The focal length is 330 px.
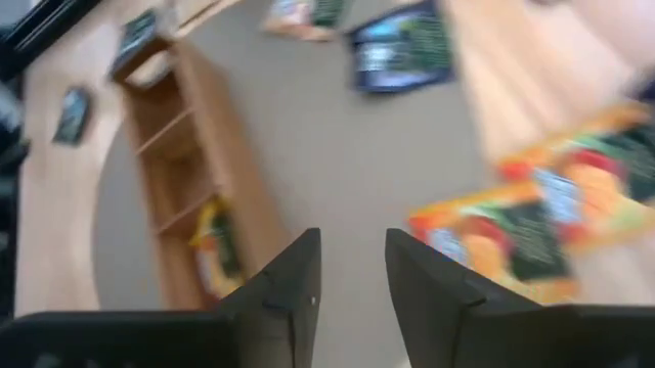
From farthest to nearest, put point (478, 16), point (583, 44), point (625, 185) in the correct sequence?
point (478, 16) > point (583, 44) > point (625, 185)

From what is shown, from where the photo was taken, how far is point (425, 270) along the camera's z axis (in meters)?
0.075

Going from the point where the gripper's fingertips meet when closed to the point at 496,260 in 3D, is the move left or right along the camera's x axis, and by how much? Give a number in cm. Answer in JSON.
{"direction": "right", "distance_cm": 8.6}

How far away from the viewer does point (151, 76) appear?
0.315 m

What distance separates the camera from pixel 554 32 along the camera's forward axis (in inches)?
8.25

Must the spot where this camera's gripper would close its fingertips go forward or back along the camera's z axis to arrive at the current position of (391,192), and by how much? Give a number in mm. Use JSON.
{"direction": "forward", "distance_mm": 117}

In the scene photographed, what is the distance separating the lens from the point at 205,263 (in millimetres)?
225

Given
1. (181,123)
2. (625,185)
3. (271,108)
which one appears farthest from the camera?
(271,108)

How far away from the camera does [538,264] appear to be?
0.176 m

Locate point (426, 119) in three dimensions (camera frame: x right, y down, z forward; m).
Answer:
(0.070, -0.046, 0.229)

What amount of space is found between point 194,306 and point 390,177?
0.165m

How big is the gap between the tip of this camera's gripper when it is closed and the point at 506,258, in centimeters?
11.8

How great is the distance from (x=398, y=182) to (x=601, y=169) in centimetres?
11.1

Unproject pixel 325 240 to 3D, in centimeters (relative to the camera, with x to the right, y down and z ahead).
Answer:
(0.1, 3.9, 23.7)

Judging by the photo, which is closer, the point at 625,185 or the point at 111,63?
the point at 625,185

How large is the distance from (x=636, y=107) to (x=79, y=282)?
47.3cm

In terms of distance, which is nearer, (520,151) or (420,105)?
(520,151)

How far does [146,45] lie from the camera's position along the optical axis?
0.922 feet

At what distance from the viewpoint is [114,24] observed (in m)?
0.441

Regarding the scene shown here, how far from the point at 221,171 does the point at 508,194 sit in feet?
0.596

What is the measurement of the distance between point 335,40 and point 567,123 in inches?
7.14

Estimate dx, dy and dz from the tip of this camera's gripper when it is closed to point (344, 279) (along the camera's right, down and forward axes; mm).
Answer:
(3, 45, 115)

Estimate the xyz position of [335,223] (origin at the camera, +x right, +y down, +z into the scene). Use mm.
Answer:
(8, 27, 238)

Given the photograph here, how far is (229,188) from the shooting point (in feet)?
0.732

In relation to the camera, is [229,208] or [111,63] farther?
[111,63]

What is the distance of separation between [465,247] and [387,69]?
0.137 meters

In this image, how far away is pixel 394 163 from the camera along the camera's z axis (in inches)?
9.08
